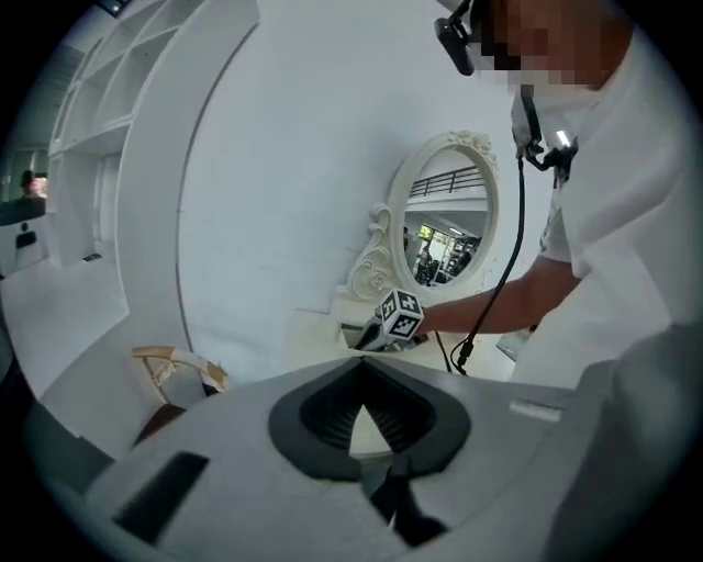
What is the distance between the camera and the spot at x=408, y=260? Use a full sentence.

Relative to the camera, the spot at x=408, y=260 sits at a depth of 24.9 in.

Which is closer to where the photo was taken from, the spot at x=294, y=208 or the spot at x=412, y=336? Use a full sentence.

Between the spot at x=294, y=208 and the spot at x=412, y=336, the one more in the foreground is the spot at x=412, y=336.

Please report the distance between the lens and the spot at x=430, y=180. Use a full sentence.

The image puts the spot at x=430, y=180 at a depth of 22.0 in.

Tell me the distance between the camera and the spot at x=313, y=160. Use a full sentence.

The spot at x=313, y=160 appears at a camera distance of 18.0 in.

Along the viewing direction, how far away is the spot at x=447, y=222? Use a full sentence.

The camera's distance to the spot at x=447, y=222 comes out to 25.7 in.

